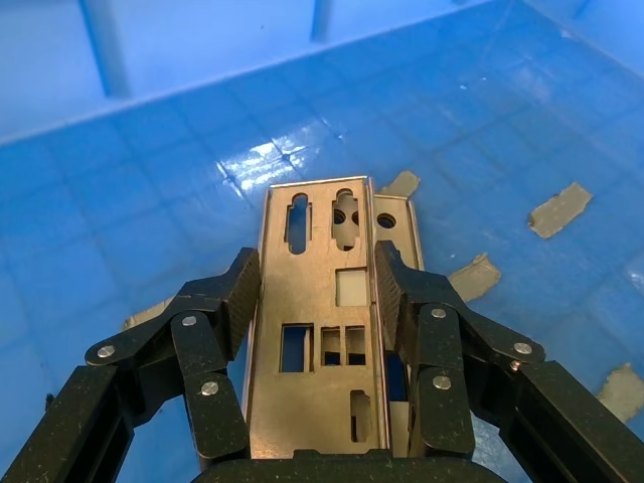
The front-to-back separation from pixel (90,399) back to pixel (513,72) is 307 mm.
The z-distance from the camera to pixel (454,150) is 323 mm.
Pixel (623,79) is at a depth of 409 mm.
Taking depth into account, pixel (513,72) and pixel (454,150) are 131 mm apart.
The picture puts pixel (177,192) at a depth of 263 mm.
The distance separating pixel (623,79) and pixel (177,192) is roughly 399 mm.
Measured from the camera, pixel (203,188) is 268 mm away.
